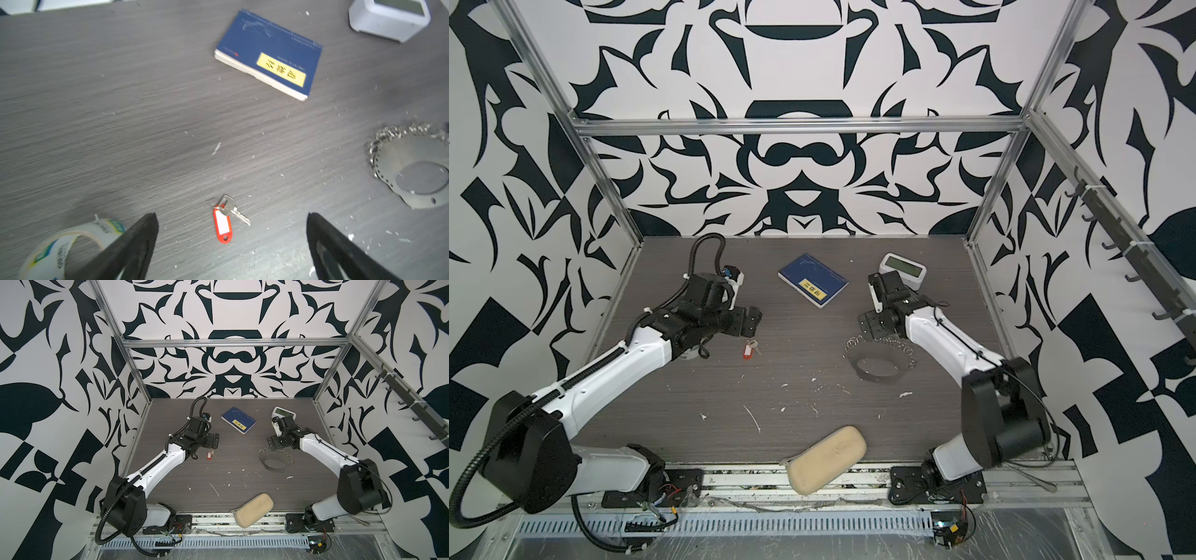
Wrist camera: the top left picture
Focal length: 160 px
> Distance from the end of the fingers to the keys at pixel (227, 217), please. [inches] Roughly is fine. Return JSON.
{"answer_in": 6}
